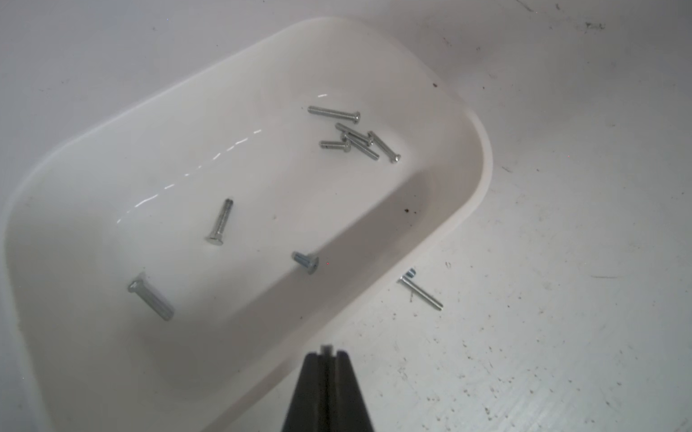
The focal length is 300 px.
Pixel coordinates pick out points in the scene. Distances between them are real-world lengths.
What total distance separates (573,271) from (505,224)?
50 millimetres

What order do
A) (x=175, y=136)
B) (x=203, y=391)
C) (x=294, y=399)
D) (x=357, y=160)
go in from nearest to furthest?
(x=294, y=399)
(x=203, y=391)
(x=175, y=136)
(x=357, y=160)

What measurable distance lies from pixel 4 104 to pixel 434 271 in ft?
1.27

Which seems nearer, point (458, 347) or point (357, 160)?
point (458, 347)

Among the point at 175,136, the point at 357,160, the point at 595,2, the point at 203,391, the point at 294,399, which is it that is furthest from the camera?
the point at 595,2

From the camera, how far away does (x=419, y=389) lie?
0.19 metres

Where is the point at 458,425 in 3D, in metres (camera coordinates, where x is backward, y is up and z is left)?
(-0.185, -0.111, -0.063)

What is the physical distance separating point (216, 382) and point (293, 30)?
0.716 ft

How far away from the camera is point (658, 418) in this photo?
0.19 meters

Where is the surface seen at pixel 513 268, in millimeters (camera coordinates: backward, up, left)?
(-219, -33, -115)

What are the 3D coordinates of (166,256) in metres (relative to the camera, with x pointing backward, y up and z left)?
(-0.204, -0.026, 0.125)

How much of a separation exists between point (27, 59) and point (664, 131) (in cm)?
58.1

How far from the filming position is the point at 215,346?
0.19m

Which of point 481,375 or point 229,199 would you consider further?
point 229,199

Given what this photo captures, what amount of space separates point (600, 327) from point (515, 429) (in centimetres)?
8.4

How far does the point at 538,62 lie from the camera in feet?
0.95

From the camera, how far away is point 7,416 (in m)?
0.17

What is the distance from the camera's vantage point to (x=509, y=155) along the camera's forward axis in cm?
25.1

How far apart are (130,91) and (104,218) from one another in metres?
0.12

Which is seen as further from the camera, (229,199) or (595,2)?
(595,2)

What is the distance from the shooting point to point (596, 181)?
0.25m

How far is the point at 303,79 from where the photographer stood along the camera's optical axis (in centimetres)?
23.9

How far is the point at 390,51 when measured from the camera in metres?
0.20
